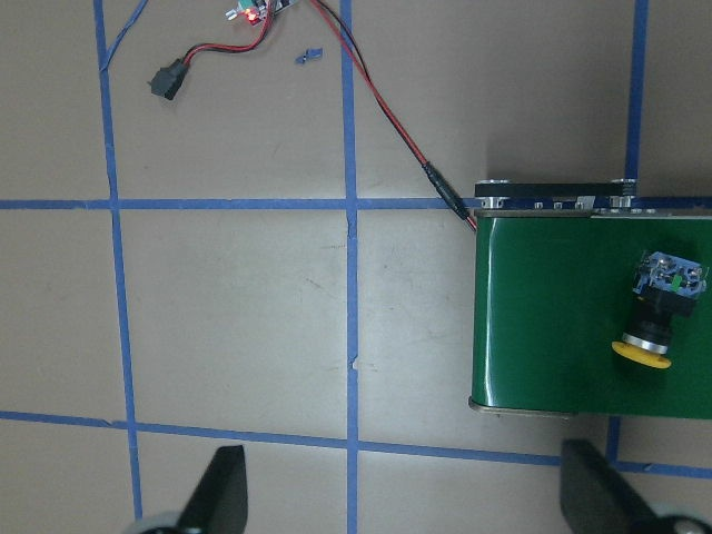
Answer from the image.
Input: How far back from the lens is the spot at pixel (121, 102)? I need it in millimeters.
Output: 497 mm.
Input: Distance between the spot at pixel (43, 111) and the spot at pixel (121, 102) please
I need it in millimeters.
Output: 87 mm.
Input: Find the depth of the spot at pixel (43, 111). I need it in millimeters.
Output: 513 mm.
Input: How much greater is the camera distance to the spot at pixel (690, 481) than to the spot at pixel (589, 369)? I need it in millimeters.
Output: 73 mm.
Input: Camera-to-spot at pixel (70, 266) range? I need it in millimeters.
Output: 535 mm.
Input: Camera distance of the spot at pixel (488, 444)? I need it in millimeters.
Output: 488 mm.
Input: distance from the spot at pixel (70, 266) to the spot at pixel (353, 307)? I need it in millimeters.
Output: 300 mm.
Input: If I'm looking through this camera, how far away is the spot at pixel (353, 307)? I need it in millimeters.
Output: 489 mm.
